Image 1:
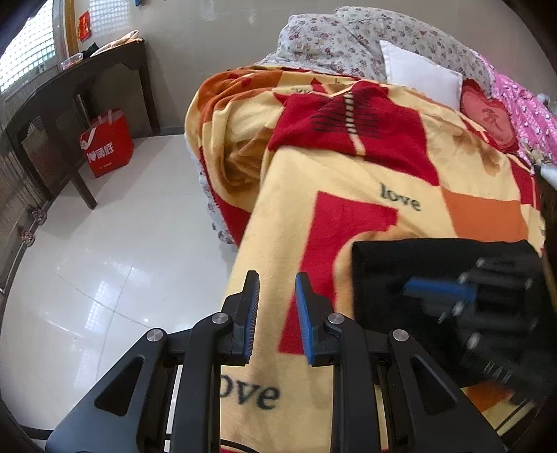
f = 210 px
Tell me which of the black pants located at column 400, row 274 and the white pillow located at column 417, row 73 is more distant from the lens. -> The white pillow.
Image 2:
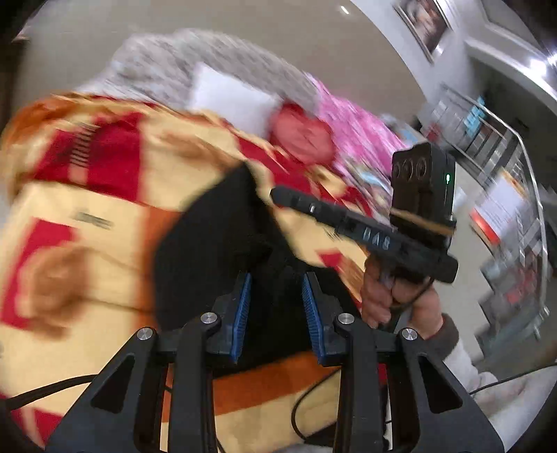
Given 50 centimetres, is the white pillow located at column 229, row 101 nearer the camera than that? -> No.
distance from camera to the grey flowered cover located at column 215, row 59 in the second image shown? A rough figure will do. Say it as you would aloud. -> Seventy-one centimetres.
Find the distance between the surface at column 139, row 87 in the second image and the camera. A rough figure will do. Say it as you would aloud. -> Sixty-two centimetres.
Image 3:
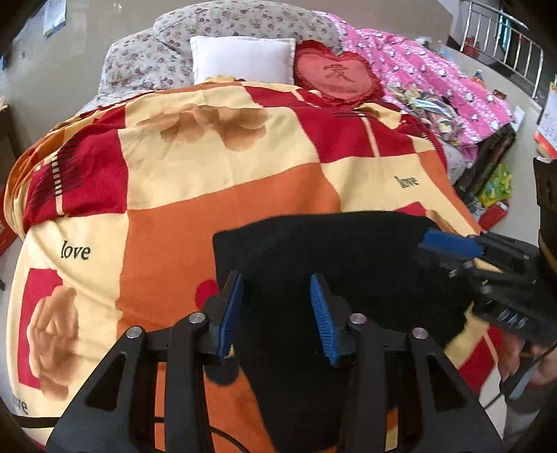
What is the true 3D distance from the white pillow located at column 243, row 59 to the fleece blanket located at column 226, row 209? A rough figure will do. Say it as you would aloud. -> Sixty-seven centimetres.
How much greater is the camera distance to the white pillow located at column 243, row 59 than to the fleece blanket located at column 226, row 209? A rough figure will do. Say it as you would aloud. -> Thirty-five centimetres.
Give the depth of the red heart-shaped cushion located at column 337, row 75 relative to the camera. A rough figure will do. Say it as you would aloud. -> Sixty-eight centimetres.
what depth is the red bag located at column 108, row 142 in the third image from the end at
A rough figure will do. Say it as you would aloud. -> Ninety-five centimetres.
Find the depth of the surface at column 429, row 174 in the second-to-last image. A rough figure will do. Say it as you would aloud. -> Thirteen centimetres.
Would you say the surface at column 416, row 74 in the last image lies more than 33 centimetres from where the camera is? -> Yes.
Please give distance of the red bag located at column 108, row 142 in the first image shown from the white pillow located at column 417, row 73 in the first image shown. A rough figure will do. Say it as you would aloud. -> One hundred sixty-three centimetres.
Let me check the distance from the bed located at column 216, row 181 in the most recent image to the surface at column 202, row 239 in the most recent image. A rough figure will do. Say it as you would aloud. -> Eight centimetres.
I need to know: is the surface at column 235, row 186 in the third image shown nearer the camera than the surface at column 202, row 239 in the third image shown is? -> No.
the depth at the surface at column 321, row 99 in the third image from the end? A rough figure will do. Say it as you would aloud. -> Twenty-six centimetres.
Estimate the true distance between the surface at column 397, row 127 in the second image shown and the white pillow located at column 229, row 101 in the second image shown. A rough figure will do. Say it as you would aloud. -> One hundred sixty-eight centimetres.
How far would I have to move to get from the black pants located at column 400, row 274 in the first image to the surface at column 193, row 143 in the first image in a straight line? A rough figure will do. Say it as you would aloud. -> Forty centimetres.
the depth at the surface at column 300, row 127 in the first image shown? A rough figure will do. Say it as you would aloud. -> Twenty-five centimetres.
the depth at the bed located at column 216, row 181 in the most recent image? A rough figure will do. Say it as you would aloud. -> Twenty-four centimetres.
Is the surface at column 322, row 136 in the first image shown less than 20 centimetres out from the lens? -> No.
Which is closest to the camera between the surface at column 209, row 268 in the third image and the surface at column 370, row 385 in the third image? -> The surface at column 370, row 385 in the third image.
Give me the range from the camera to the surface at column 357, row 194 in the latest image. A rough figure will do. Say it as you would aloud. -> Twenty-seven centimetres.
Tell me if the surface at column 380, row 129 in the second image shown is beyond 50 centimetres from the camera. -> Yes.
